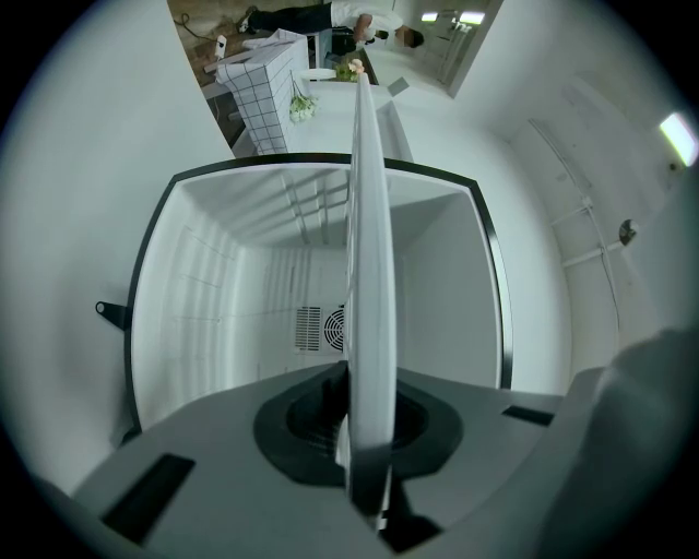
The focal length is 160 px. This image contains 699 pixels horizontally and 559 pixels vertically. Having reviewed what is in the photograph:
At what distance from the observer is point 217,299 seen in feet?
0.884

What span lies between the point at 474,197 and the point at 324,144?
98.1 cm

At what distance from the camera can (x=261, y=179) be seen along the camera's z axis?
171mm

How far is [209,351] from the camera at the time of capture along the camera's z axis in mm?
238

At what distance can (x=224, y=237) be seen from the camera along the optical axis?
27.3 centimetres

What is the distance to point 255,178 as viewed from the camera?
0.168 meters

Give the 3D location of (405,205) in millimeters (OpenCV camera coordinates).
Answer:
(80, -107, 219)

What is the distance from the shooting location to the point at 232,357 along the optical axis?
0.938ft

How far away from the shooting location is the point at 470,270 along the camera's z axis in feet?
0.590

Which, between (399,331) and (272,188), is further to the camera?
(399,331)

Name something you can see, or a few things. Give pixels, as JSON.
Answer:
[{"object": "shelf", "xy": [369, 251]}]

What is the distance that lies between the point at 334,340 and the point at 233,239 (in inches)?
11.57

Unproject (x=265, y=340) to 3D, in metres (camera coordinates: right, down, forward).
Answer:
(-0.173, 0.124, 0.307)

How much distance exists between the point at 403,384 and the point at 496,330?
14.5cm

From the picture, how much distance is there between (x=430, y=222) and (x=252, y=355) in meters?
0.420

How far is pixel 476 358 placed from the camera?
156 mm

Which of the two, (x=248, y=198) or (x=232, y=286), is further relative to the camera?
(x=232, y=286)

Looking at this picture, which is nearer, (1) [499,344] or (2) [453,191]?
(1) [499,344]
